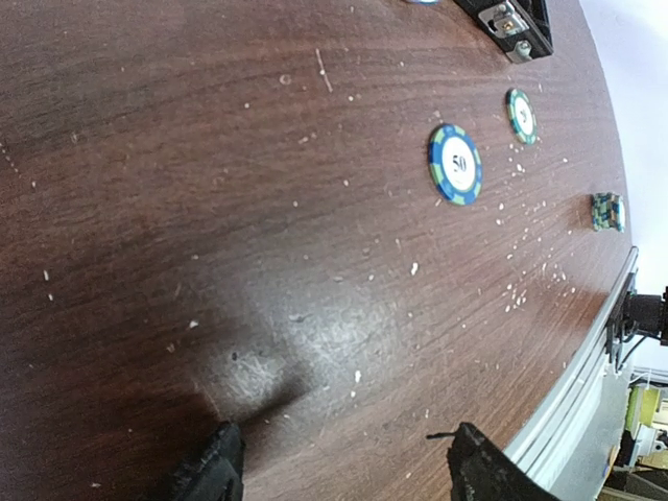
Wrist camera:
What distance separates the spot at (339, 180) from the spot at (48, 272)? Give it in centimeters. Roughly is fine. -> 10
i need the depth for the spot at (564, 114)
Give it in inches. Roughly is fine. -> 11
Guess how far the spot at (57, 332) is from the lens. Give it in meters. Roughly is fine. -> 0.07
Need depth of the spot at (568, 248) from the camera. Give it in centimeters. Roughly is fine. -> 26
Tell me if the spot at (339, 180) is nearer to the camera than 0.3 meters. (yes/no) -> Yes.
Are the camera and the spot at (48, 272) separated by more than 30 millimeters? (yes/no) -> Yes.
